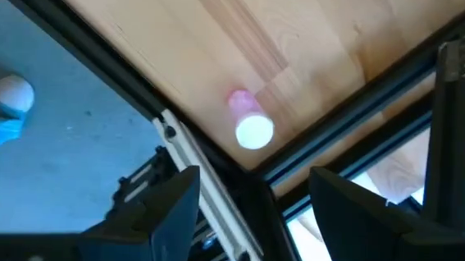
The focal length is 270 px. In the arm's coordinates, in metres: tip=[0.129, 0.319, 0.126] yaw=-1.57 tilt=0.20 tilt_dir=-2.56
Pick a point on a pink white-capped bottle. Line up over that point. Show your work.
Pink white-capped bottle: at (254, 125)
Where the gripper would land: (228, 72)
Error right in the image ~ 0.012 m
Error up in the image ~ -0.017 m
Image right, in the arm's axes = (cos(yaw), sin(yaw)) = (cos(-1.57), sin(-1.57)) = (0.001, -1.000)
Image up, in the arm's axes = (-sin(yaw), cos(yaw)) = (1.000, 0.001)
Move = error right * image right + error up * image up = 0.012 * (0.001, -1.000) + (-0.017) * (1.000, 0.001) = (-0.017, -0.012) m
New position = tip + move = (0.129, 0.319) + (-0.017, -0.012) = (0.112, 0.307) m
Length of the move = sqrt((-0.017)**2 + (-0.012)**2) = 0.021 m
Already lined up (within 0.02 m)? 0.021 >= 0.02, so no
